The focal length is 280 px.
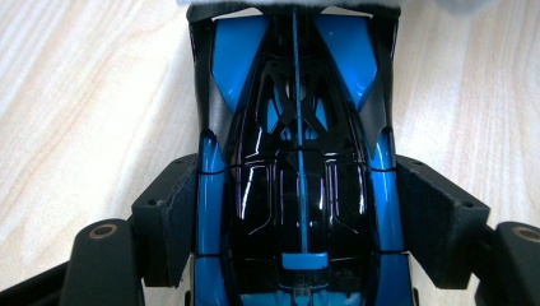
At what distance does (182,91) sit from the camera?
121 millimetres

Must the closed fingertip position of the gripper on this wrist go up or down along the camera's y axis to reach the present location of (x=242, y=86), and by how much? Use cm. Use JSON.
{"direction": "up", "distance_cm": 2.8}

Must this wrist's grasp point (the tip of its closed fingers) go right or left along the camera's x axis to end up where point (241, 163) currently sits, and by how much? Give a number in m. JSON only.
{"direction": "left", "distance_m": 0.018}

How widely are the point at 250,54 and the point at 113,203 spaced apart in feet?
0.262

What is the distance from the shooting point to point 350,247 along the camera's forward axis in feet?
0.241

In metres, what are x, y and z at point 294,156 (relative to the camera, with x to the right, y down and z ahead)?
(0.007, 0.001, 0.077)

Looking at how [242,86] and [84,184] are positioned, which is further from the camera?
[84,184]

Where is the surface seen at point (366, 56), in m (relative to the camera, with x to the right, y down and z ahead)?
(0.030, -0.030, 0.086)

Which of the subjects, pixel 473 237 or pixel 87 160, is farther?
pixel 87 160

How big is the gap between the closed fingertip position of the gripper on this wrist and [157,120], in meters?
0.062

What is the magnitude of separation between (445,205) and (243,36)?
74 mm

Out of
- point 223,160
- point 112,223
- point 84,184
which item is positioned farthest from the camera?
point 84,184

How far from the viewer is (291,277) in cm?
7.2

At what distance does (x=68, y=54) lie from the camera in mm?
127

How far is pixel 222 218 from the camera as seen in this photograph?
78 mm

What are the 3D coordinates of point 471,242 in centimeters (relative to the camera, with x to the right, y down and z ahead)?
(4.6, 2.0, 6.2)

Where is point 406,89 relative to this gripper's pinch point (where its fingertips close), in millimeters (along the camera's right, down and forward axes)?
(48, -34, 3)

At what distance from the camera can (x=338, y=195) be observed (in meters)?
0.075

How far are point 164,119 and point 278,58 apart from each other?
5.9 cm

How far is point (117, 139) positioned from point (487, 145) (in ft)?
0.497

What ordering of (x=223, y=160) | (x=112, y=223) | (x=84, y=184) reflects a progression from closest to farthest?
(x=112, y=223)
(x=223, y=160)
(x=84, y=184)

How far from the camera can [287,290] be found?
0.072m

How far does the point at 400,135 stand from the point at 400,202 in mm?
41

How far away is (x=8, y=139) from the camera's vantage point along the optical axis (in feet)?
0.388

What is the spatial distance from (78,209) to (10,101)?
0.061 m

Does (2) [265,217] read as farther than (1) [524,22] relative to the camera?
No

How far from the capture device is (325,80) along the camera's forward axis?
0.277 feet
